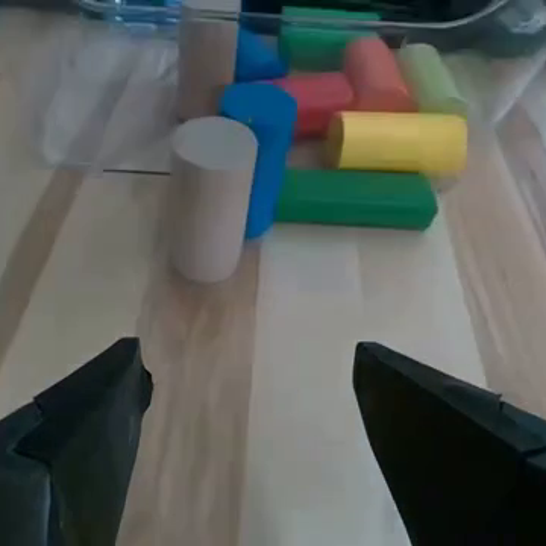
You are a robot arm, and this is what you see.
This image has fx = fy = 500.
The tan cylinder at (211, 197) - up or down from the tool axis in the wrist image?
Head up to aim at the tan cylinder at (211, 197).
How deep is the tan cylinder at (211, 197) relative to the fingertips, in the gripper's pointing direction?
Approximately 7.4 centimeters.
